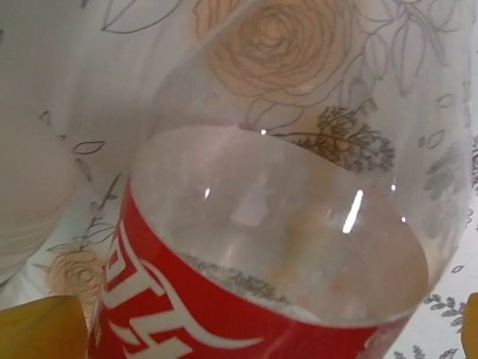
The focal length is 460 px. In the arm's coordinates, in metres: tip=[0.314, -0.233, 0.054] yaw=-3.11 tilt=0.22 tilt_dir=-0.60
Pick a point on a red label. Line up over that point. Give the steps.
Red label: pixel (186, 356)
Spot straight below the gripper: (274, 315)
Offset right in the image ≈ -0.010 m
Offset up in the image ≈ 0.009 m (measured parallel to the ground, though from here the point appears below the landing spot)
Image right, in the arm's axes = (cos(yaw), sin(yaw)) = (cos(-3.11), sin(-3.11)) = (-1.000, -0.032)
Image up, in the arm's axes = (-sin(yaw), cos(yaw)) = (0.032, -1.000)
Move = offset right × image right + offset up × image up = -0.010 × (-1.000, -0.032) + 0.009 × (0.032, -1.000) = (0.010, -0.009) m
Target = tip + move = (0.314, -0.233) + (0.010, -0.009) = (0.324, -0.242) m
Length of the move = √(0.010² + (-0.009)²) = 0.013 m
Already lined up (within 0.02 m)? 0.013 < 0.02, so yes
